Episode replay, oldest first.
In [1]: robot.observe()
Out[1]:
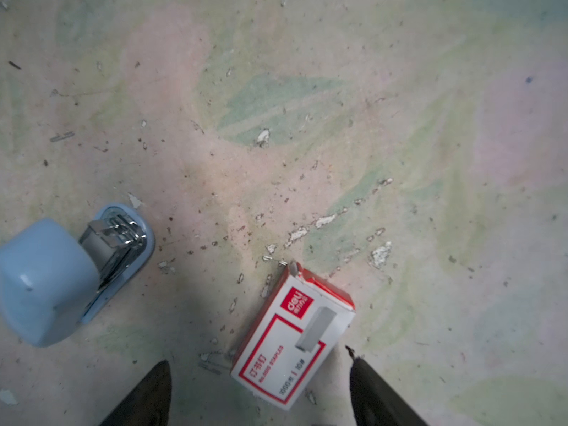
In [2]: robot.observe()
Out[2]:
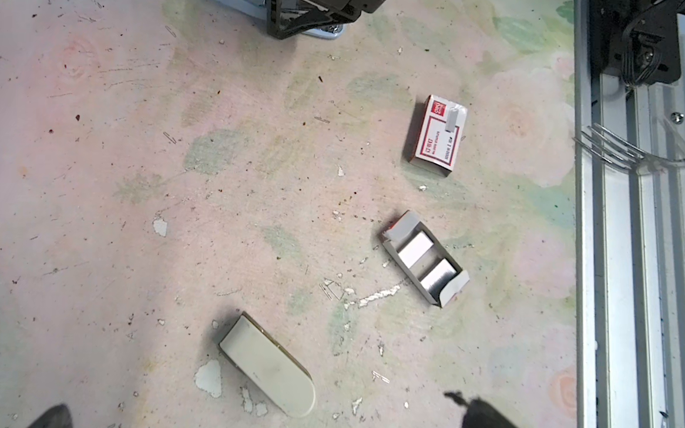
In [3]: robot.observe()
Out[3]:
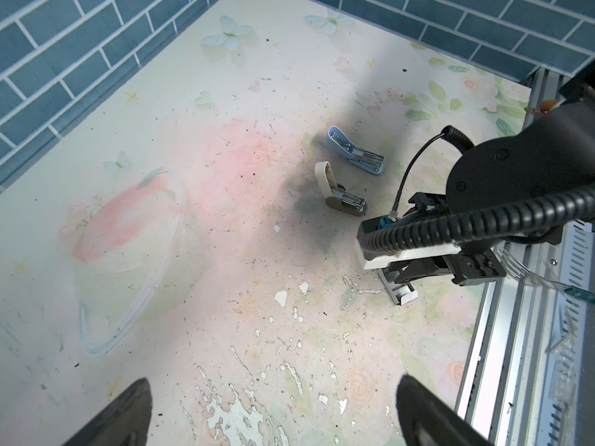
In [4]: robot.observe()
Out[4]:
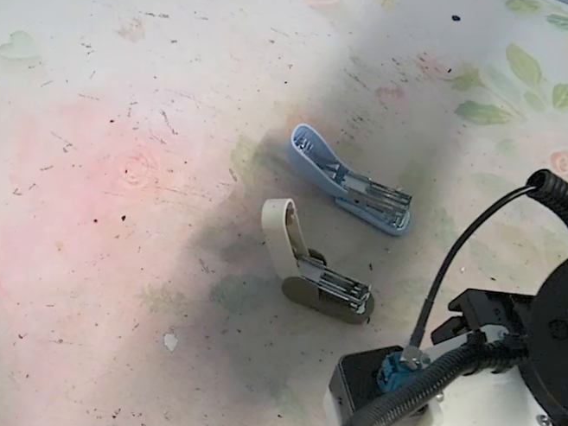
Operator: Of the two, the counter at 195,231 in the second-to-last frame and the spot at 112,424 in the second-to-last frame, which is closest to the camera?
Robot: The spot at 112,424 in the second-to-last frame
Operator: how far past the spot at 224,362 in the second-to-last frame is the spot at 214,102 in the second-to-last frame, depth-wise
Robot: 183 millimetres
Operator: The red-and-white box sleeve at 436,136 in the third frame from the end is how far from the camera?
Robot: 313 millimetres
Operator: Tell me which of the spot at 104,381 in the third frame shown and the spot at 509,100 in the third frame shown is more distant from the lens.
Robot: The spot at 509,100 in the third frame shown
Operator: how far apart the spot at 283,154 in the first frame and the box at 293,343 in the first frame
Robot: 72 millimetres
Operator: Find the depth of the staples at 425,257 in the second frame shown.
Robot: 303 millimetres
